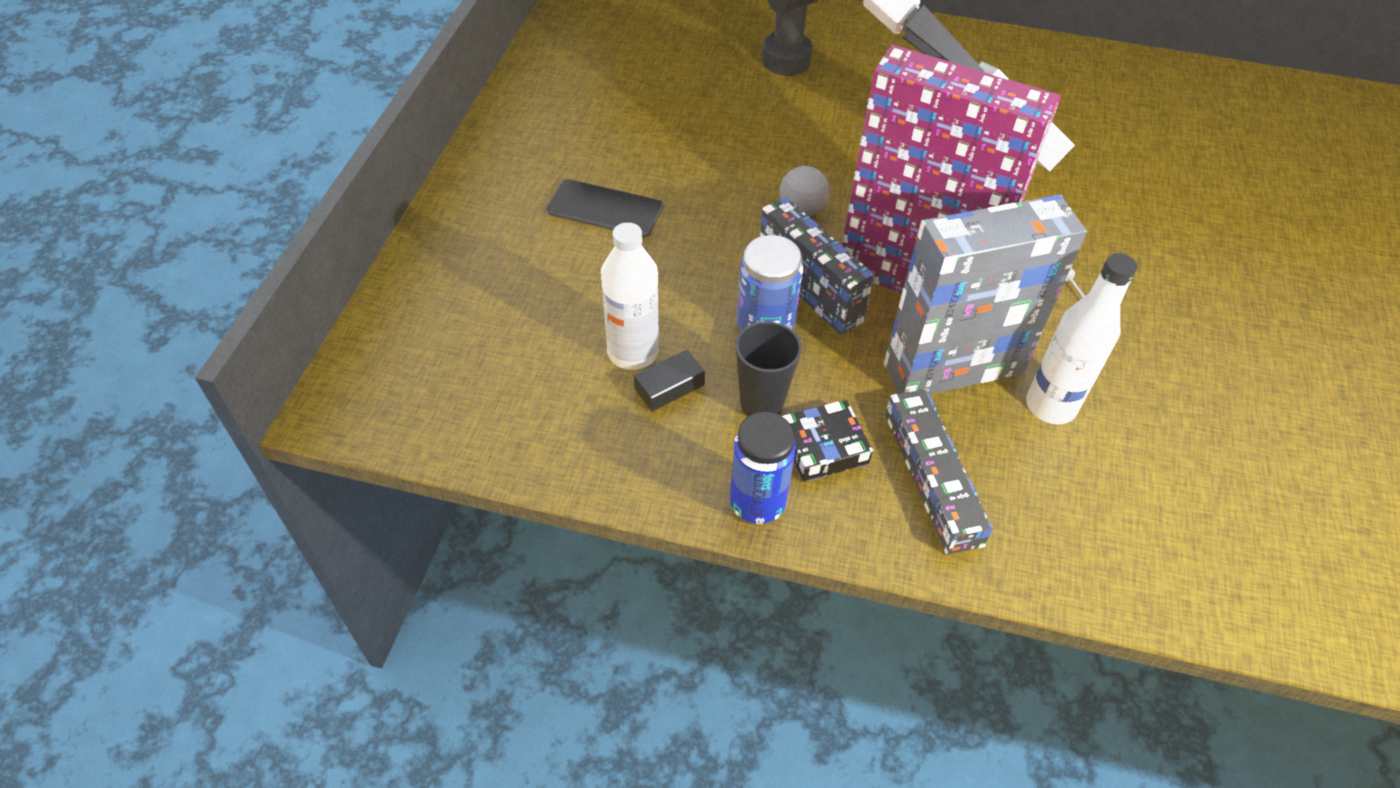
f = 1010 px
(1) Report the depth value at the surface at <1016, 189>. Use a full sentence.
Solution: The camera is separated from the surface at <1016, 189> by 1.090 m.
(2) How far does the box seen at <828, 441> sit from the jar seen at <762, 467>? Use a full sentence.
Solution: From the jar seen at <762, 467> to the box seen at <828, 441> it is 0.147 m.
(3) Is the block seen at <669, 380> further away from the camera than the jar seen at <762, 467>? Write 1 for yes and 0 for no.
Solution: 1
